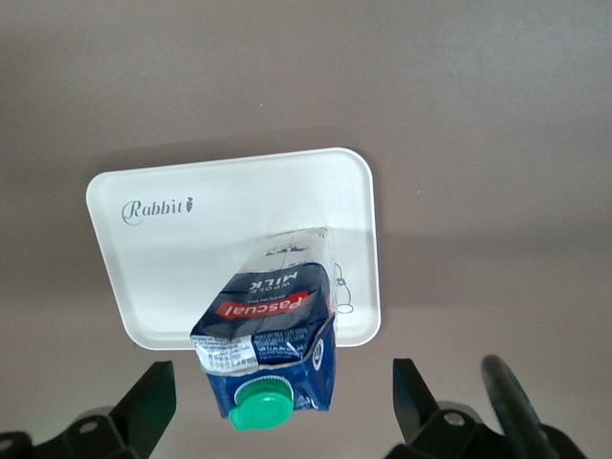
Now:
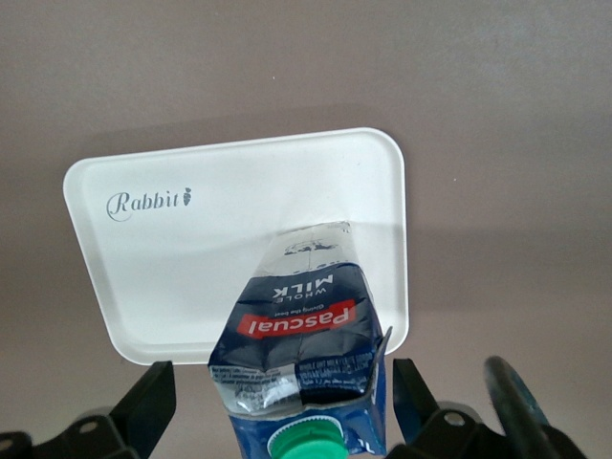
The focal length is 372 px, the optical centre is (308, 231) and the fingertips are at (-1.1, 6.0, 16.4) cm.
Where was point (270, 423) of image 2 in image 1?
[233, 378]
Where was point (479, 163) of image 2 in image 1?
[441, 178]
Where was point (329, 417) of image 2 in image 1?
[280, 377]
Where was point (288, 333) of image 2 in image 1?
[254, 315]
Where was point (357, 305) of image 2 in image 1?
[309, 295]
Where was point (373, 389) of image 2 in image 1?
[316, 359]
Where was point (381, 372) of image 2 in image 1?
[327, 348]
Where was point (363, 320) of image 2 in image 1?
[309, 306]
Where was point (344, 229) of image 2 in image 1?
[320, 234]
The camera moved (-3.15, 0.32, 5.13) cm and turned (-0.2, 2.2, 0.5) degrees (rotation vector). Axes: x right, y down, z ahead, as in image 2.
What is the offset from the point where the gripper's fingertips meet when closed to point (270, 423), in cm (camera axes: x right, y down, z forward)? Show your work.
In image 1: (233, 378)
Lens distortion: small
Without the rotation = (233, 378) rotated by (0.2, -2.2, -0.5) degrees = (219, 378)
Shift in x = 219 - 270 = -51 px
Pixels from centre = 219 - 308 = -89 px
Depth = (focal length * move right - pixels from centre * move ahead) / shift = (372 * (-3.15) - (-89) * 5.13) / (-51) = (-1171.8 - (-456.57)) / (-51) = -715.23 / (-51) = 14.0 cm
Right of the camera = (x - centre x) * depth / focal length = (270 - 308) * 14.0 / 372 = -1.4 cm
Down from the camera = (y - centre y) * depth / focal length = (423 - 231) * 14.0 / 372 = 7.2 cm
From the fingertips = (right, down, depth) - fingertips = (-1.4, 7.2, 14.0) - (-1.1, 6.0, 16.4) = (-0.3, 1.2, -2.4) cm
Would the fingertips close on that exact spot? maybe
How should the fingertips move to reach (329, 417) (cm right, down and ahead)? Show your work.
In image 1: (280, 377)
Lens distortion: small
Without the rotation = (280, 377) rotated by (0.2, -2.2, -0.5) degrees = (267, 376)
Shift in x = 267 - 329 = -62 px
Pixels from centre = 267 - 308 = -41 px
Depth = (focal length * move right - pixels from centre * move ahead) / shift = (372 * (-3.15) - (-41) * 5.13) / (-62) = (-1171.8 - (-210.33)) / (-62) = -961.47 / (-62) = 15.5 cm
Right of the camera = (x - centre x) * depth / focal length = (329 - 308) * 15.5 / 372 = 0.9 cm
Down from the camera = (y - centre y) * depth / focal length = (417 - 231) * 15.5 / 372 = 7.8 cm
From the fingertips = (right, down, depth) - fingertips = (0.9, 7.8, 15.5) - (-1.1, 6.0, 16.4) = (2.0, 1.8, -0.9) cm
Would the fingertips close on that exact spot? maybe
